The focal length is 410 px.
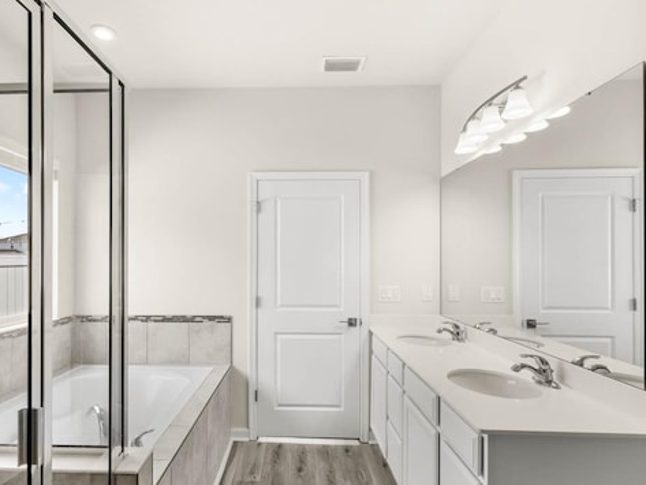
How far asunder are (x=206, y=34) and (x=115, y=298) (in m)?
1.74

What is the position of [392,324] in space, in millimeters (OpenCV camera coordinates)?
(510, 619, 3135)

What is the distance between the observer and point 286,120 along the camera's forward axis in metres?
3.14

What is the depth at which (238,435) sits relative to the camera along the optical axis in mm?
3009

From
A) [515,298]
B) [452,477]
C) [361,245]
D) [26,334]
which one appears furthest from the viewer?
[361,245]

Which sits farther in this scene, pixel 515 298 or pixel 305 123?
pixel 305 123

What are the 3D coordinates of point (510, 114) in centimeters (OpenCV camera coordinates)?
(89, -62, 212)

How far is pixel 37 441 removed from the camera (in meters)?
0.93

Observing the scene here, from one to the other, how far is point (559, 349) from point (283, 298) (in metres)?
1.79

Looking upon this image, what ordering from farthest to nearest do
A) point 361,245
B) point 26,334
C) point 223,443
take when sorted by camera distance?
point 361,245
point 223,443
point 26,334

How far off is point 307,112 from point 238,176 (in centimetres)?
72

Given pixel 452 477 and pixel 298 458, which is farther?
pixel 298 458

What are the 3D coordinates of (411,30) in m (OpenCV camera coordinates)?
(0.50, -1.21, 2.46)

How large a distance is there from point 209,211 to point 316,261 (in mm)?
903

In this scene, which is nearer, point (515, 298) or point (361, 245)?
point (515, 298)

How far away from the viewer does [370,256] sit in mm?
3151

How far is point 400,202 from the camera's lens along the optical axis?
3.20 meters

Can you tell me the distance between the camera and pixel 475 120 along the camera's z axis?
8.19ft

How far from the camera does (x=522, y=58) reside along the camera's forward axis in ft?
7.12

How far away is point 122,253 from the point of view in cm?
145

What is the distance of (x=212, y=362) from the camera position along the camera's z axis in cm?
299

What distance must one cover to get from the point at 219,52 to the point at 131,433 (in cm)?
224

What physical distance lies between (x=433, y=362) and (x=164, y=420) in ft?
4.63
